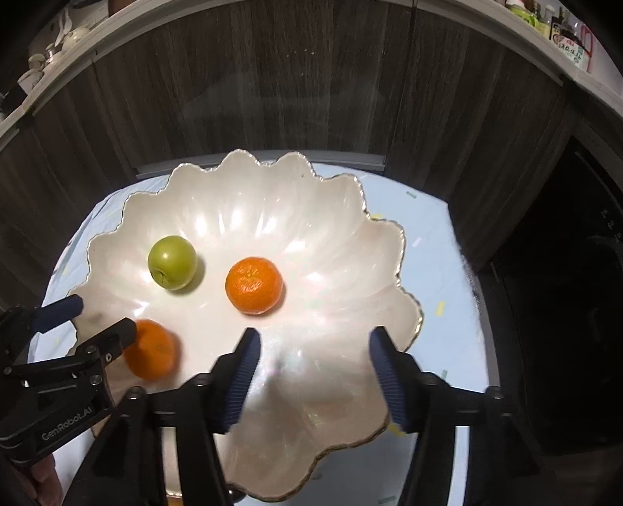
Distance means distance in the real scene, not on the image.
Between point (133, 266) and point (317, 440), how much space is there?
0.226 m

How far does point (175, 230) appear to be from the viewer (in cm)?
22.8

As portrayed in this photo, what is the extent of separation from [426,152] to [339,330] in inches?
16.14

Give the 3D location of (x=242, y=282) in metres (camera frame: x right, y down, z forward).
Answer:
(-0.052, 0.021, 0.175)

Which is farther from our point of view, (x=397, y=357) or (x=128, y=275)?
(x=128, y=275)

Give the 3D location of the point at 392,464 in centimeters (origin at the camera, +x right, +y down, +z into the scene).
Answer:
(6.0, 15.5, 12.1)

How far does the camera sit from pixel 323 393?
0.145m

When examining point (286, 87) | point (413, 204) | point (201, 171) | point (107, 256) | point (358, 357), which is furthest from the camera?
point (286, 87)

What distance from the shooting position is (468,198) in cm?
49.0

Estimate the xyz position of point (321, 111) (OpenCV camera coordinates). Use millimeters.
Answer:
(17, -250, 376)

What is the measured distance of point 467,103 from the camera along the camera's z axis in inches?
12.22

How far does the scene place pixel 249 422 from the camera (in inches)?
5.50

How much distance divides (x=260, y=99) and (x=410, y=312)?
1.335ft

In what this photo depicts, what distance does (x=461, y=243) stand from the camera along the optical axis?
0.625 metres

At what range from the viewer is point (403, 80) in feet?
1.009

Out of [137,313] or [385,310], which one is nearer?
[385,310]

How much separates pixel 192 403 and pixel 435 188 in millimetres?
567

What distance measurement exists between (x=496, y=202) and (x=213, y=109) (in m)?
0.674

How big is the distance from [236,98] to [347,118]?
0.656 feet

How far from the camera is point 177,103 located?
345 mm

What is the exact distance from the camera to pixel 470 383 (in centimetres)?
14.9

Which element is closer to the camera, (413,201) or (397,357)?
(397,357)

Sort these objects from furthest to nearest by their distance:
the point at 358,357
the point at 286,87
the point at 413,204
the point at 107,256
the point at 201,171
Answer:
the point at 286,87, the point at 413,204, the point at 201,171, the point at 107,256, the point at 358,357
